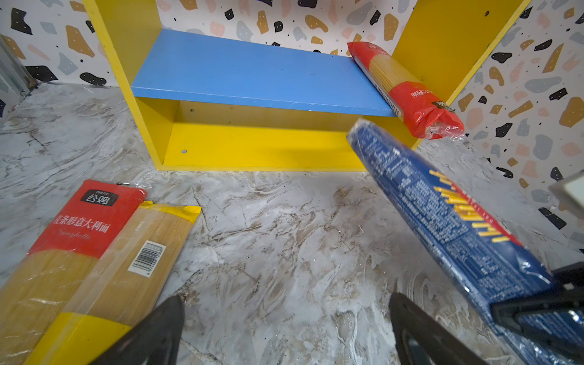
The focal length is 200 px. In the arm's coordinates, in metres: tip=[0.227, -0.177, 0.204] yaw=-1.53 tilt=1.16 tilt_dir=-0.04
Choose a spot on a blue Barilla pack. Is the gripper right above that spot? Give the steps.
Blue Barilla pack: at (495, 271)
Going straight down, the gripper lands at: (254, 350)
Gap right in the image ~ 0.187 m
Gap up in the image ~ 0.039 m
Image right, in the arm's axes = (cos(yaw), sin(yaw)) = (cos(-1.53), sin(-1.53)) = (0.041, -0.999)
Image up, in the arm's axes = (-sin(yaw), cos(yaw)) = (0.999, 0.041)
Move = gap right * image right + gap up * image up = 0.187 * (0.041, -0.999) + 0.039 * (0.999, 0.041) = (0.047, -0.185) m
Goal = tip + move = (0.227, -0.177) + (0.047, -0.185) = (0.274, -0.362) m
Length of the move = sqrt(0.047**2 + (-0.185)**2) = 0.191 m
Lined up (within 0.02 m)? 0.191 >= 0.02, so no
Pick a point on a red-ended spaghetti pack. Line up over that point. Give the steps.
Red-ended spaghetti pack: at (430, 120)
Going straight down, the gripper lands at: (254, 350)
Gap right in the image ~ 0.217 m
Gap up in the image ~ 0.239 m
Image right, in the arm's axes = (cos(yaw), sin(yaw)) = (cos(-1.53), sin(-1.53)) = (0.041, -0.999)
Image up, in the arm's axes = (-sin(yaw), cos(yaw)) = (0.999, 0.041)
Move = gap right * image right + gap up * image up = 0.217 * (0.041, -0.999) + 0.239 * (0.999, 0.041) = (0.248, -0.207) m
Goal = tip + move = (0.227, -0.177) + (0.248, -0.207) = (0.475, -0.384) m
Length of the move = sqrt(0.248**2 + (-0.207)**2) = 0.323 m
Lined up already (within 0.02 m)? 0.323 >= 0.02, so no
